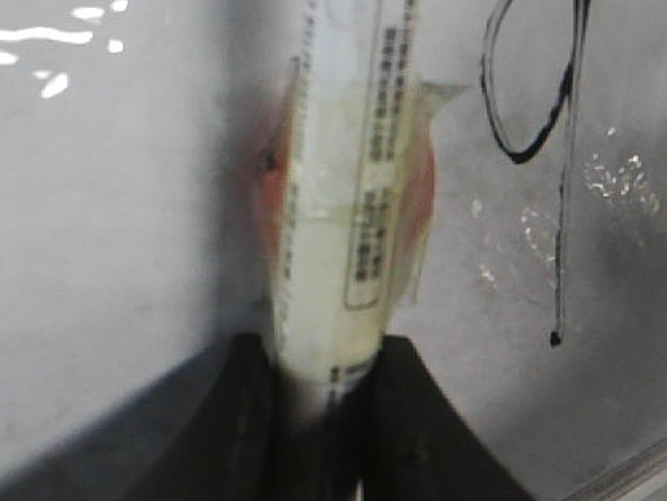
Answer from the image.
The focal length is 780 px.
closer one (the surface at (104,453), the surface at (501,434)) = the surface at (104,453)
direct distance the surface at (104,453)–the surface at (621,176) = 5 inches
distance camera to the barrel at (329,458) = 4 inches
